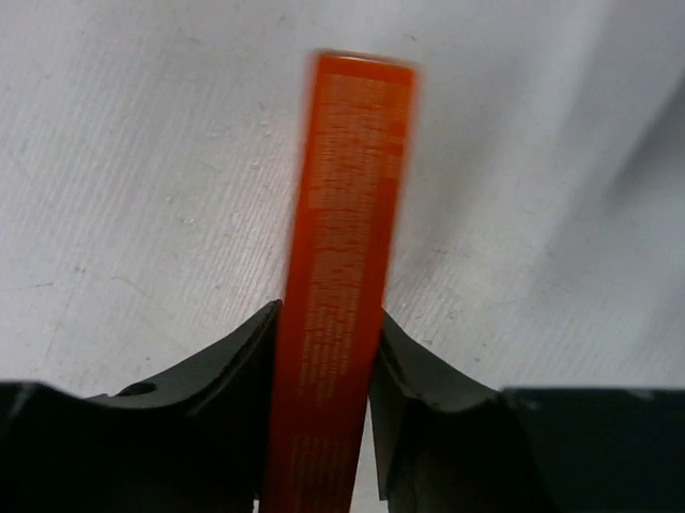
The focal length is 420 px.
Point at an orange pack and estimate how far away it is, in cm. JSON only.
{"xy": [358, 127], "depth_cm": 9.9}
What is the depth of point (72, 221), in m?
0.193
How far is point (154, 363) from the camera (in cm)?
20.7
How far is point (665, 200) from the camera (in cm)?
19.6
